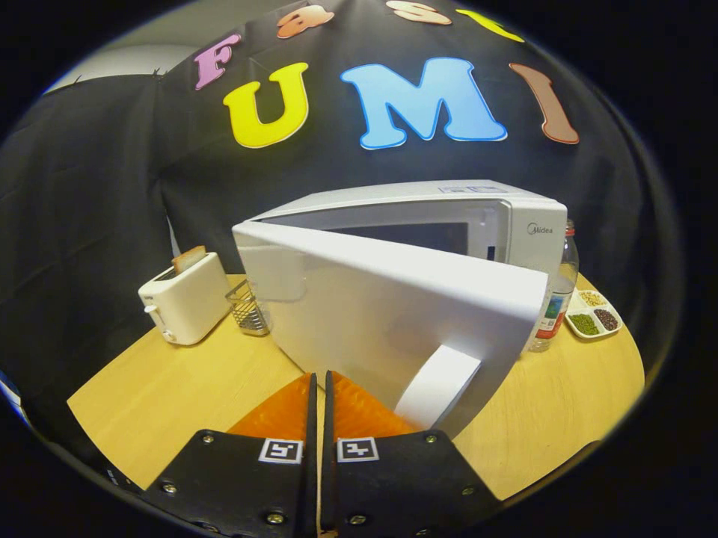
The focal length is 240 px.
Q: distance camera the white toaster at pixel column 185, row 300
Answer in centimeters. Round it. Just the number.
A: 39
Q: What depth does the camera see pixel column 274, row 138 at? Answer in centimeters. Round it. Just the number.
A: 56
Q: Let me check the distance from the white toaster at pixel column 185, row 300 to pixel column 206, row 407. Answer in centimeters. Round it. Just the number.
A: 25
